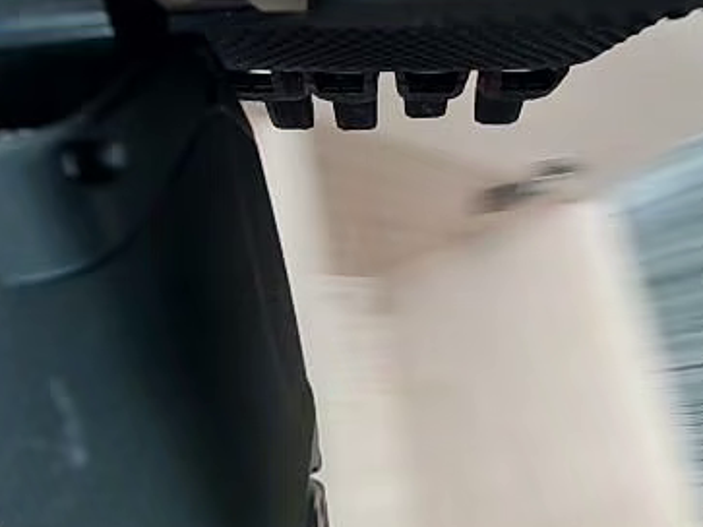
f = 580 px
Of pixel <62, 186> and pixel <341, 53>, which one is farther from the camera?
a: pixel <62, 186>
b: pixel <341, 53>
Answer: b
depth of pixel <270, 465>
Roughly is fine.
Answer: 6cm
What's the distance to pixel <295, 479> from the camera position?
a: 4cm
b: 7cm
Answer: b
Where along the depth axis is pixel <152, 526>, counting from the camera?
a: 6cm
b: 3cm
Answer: a
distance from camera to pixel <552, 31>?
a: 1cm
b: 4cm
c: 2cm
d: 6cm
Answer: d
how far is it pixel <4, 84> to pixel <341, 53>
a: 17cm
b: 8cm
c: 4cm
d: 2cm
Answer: c
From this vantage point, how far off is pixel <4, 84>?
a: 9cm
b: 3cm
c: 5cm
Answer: c
